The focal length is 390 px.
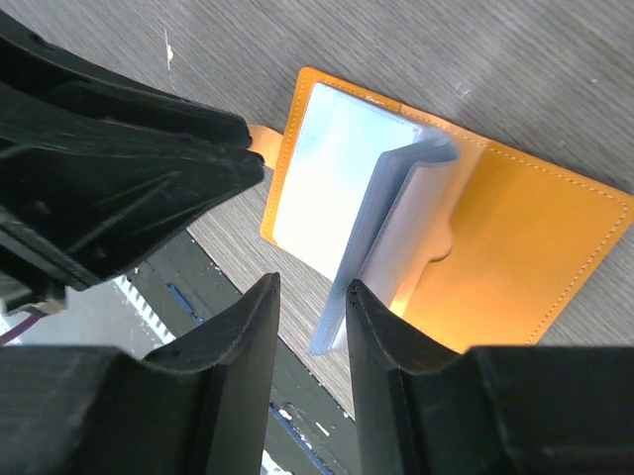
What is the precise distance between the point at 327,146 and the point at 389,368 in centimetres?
14.6

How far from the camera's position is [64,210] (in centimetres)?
13.4

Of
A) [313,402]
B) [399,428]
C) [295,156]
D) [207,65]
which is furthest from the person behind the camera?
[313,402]

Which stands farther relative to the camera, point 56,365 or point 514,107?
point 514,107

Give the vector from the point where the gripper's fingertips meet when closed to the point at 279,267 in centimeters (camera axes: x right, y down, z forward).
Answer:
(-2.2, 0.2, 10.3)

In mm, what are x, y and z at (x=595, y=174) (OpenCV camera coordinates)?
(107, -24, 148)

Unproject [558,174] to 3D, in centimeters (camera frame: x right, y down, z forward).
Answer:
(9.2, -2.4, 14.8)

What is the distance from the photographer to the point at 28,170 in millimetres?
117

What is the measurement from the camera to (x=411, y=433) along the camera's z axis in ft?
0.200

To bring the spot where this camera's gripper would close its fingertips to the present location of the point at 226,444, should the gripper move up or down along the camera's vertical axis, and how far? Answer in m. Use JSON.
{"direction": "down", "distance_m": 0.022}

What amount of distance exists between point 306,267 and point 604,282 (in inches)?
5.90

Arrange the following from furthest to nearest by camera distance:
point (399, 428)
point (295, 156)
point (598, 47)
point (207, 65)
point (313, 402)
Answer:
point (313, 402) > point (207, 65) > point (295, 156) > point (598, 47) > point (399, 428)

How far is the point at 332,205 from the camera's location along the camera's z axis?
0.670 feet

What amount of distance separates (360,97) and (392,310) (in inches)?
4.24

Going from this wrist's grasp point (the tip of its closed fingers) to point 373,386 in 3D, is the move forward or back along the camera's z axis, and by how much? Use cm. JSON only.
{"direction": "back", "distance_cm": 6.5}

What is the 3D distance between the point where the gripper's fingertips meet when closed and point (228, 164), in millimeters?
57

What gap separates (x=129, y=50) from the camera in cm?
26.3

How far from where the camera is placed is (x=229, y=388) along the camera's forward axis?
74mm

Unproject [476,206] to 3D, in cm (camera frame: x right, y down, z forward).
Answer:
(7.0, -1.4, 17.0)

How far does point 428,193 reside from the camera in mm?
148

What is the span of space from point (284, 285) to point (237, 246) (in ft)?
0.144

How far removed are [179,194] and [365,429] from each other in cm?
10.8

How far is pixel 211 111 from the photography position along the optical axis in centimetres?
16.3

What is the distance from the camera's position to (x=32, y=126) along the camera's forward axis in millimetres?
104

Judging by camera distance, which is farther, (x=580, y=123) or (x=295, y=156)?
(x=295, y=156)

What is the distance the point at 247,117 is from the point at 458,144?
12.3 centimetres

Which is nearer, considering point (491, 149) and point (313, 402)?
point (491, 149)
